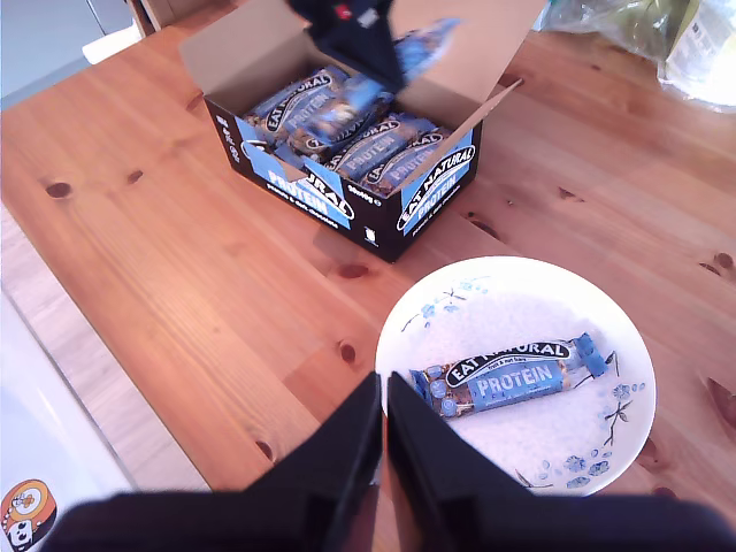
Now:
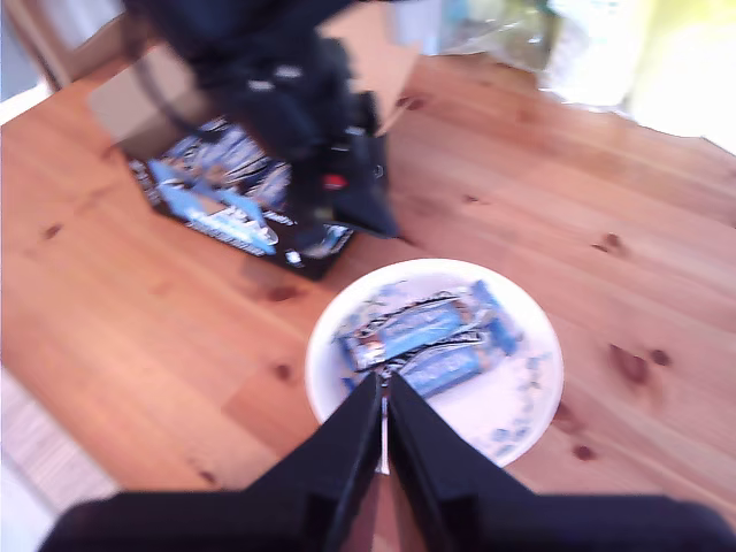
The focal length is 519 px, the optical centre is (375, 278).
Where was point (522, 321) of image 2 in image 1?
[614, 341]
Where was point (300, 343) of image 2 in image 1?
[368, 325]
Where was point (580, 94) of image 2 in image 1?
[705, 91]
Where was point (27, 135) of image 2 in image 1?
[117, 74]
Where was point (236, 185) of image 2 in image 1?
[318, 153]
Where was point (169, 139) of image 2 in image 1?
[256, 97]
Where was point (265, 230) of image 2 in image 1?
[342, 204]
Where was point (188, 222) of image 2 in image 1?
[267, 184]
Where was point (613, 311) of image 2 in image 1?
[715, 340]
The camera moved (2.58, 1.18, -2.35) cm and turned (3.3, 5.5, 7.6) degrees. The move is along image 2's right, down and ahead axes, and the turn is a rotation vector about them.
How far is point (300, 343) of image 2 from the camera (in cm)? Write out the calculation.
In image 1: (368, 325)
Lens distortion: small
With the camera's turn undone = (368, 325) rotated by (-3.3, -5.5, -7.6) degrees = (326, 359)
Parallax in x = 326 - 300 = 26 px
Pixels from centre = 326 - 375 = -49 px
Depth = (focal length * move right - pixels from centre * move ahead) / parallax = (519 * 2.58 - (-49) * (-2.35)) / 26 = (1339.02 - 115.15) / 26 = 1223.87 / 26 = 47.1 cm
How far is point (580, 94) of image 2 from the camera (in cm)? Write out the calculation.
In image 1: (705, 91)
Lens distortion: small
With the camera's turn undone = (705, 91) rotated by (-3.3, -5.5, -7.6) degrees = (610, 97)
Parallax in x = 610 - 580 = 30 px
Pixels from centre = 610 - 375 = 235 px
Depth = (focal length * move right - pixels from centre * move ahead) / parallax = (519 * 2.58 - 235 * (-2.35)) / 30 = (1339.02 - (-552.25)) / 30 = 1891.27 / 30 = 63.0 cm
